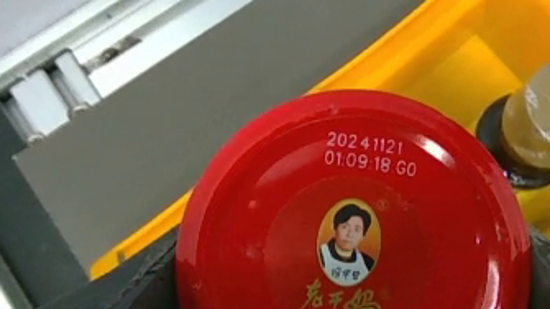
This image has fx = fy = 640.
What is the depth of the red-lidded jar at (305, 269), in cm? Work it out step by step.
Physical span ≈ 6.3 cm
Endpoints: (178, 269), (529, 269)
Span in the image = 529 - 178 = 351 px
Depth = focal length * physical span / span in the image = 640 * 6.3 / 351 = 11.5 cm
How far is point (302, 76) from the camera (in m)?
0.35
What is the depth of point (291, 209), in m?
0.12
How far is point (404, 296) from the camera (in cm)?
11.3
